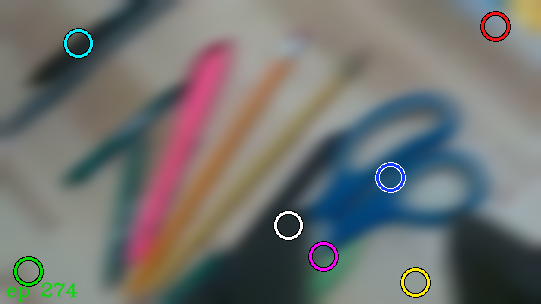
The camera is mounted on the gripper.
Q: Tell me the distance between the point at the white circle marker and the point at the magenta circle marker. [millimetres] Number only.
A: 226
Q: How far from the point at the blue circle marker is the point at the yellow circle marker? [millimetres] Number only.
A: 57
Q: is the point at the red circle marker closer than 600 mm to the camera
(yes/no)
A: yes
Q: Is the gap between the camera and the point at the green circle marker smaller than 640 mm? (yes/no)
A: yes
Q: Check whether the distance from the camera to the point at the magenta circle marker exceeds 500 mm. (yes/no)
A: no
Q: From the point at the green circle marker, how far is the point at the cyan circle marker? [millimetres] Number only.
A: 140
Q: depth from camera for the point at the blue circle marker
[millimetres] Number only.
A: 322
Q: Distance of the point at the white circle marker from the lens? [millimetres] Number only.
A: 97
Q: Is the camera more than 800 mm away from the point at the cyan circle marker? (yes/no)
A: no
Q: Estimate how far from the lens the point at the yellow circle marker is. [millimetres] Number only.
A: 307
